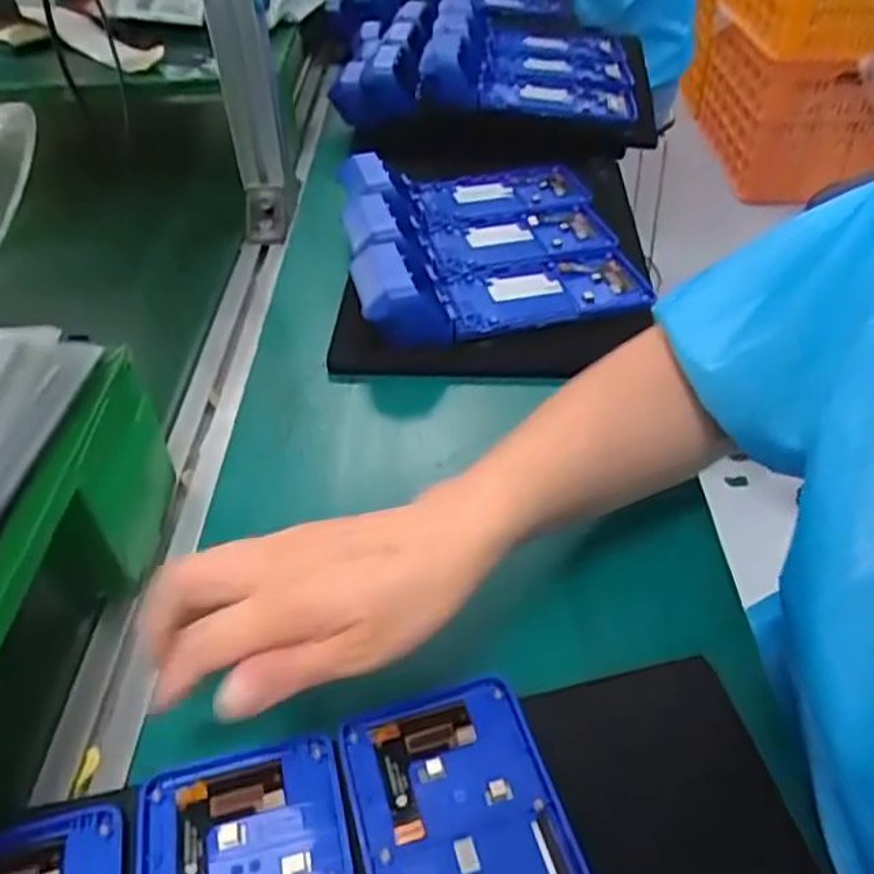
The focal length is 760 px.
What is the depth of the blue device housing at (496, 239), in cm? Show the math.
Edge pixels: (346, 231), (617, 247)
True size ≈ 22.1 cm
Apparent size = √((617 - 346)² + (247 - 231)²) = 271 px
Depth = focal length · true size / apparent size = 760 · 22.1 / 271 = 62.0 cm
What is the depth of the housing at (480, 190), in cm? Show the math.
Edge pixels: (341, 180), (591, 198)
True size ≈ 22.2 cm
Apparent size = √((591 - 341)² + (198 - 180)²) = 251 px
Depth = focal length · true size / apparent size = 760 · 22.2 / 251 = 67.2 cm
